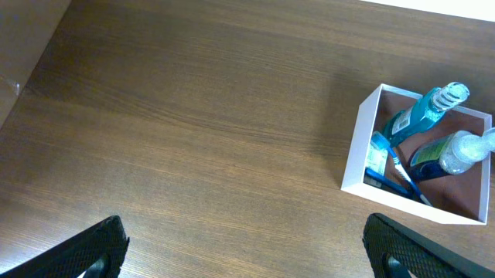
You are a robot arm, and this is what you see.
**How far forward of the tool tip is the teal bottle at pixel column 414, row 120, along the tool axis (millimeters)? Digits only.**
311

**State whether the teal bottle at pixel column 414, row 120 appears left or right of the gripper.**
right

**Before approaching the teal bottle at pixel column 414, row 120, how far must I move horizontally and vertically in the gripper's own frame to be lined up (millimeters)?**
271 to the right and 78 down

